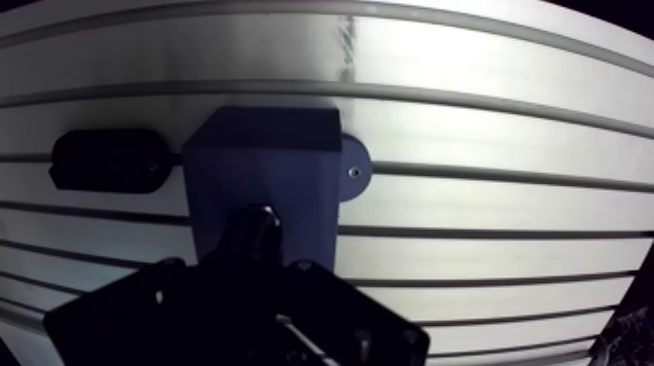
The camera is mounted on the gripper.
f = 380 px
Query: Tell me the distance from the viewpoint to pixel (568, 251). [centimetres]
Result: 27.3 cm.
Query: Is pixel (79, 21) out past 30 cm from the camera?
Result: No.
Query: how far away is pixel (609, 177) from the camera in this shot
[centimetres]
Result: 23.7 cm.
